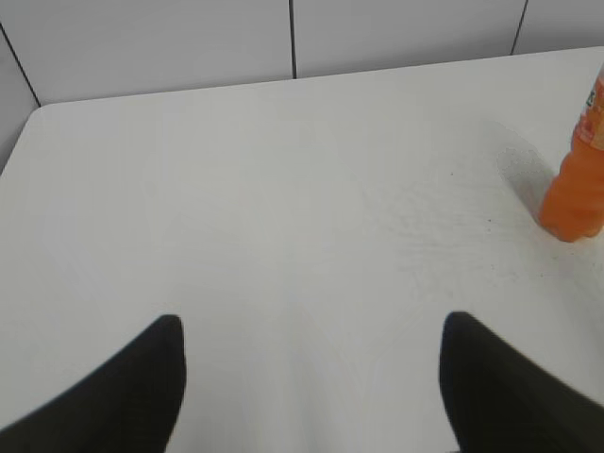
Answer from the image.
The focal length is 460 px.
In three-dimensional space, how far apart are the spot at (224,246) and the spot at (360,171)? No need to be exact. 19 centimetres
What's nearer the camera in this picture, the spot at (229,384) or the spot at (76,48)? the spot at (229,384)
So how far away from us is the spot at (360,171) in this picture? No need to be exact. 54 centimetres
Quick one: the spot at (58,59) or the spot at (224,246), which is farther out from the camera? the spot at (58,59)
does the camera sit more than 20 centimetres from the spot at (360,366)
Return a boolean. true
distance from the spot at (58,59) to the spot at (229,384)? No need to be exact. 53 centimetres
